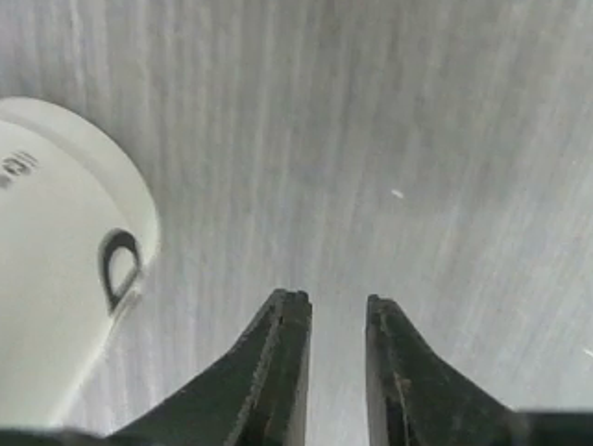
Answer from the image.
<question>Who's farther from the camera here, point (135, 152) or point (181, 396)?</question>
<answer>Point (135, 152)</answer>
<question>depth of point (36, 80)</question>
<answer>About 0.182 m</answer>
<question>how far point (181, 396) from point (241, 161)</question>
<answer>About 0.089 m</answer>
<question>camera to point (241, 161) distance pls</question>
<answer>About 0.174 m</answer>
